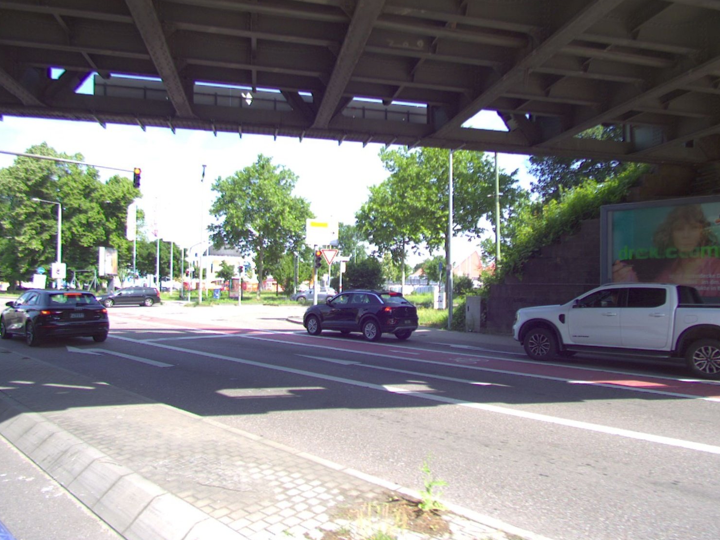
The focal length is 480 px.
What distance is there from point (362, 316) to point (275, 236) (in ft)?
100

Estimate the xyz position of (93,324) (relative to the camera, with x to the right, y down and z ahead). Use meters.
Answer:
(-6.82, 1.36, 12.39)

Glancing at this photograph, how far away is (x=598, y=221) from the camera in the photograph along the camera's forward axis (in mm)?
14905

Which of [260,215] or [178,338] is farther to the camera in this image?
[260,215]

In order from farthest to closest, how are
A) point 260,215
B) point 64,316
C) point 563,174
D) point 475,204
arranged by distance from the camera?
1. point 260,215
2. point 475,204
3. point 563,174
4. point 64,316

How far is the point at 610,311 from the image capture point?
10.3 m

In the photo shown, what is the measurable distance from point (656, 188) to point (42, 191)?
77.7 m

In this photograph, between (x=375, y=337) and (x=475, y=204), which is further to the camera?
(x=475, y=204)

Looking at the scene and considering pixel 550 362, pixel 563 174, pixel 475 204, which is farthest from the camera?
pixel 475 204

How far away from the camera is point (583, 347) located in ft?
35.0

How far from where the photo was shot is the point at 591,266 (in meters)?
15.0

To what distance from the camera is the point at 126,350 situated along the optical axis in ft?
36.7

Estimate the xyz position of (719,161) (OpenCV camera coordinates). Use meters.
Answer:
(10.12, -2.98, 13.60)

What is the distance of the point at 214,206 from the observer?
1824 inches

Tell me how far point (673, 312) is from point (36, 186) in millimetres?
80843

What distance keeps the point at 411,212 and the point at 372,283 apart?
2770 cm

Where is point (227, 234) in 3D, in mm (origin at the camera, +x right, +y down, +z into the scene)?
(-13139, -3413, 48093)

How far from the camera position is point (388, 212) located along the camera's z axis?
30404 mm

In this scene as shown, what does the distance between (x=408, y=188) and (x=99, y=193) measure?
2313 inches

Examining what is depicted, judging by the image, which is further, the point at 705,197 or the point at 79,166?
the point at 79,166

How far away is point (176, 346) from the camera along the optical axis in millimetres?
12113

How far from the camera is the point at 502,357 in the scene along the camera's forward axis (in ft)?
37.3

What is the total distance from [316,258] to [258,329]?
59.7m
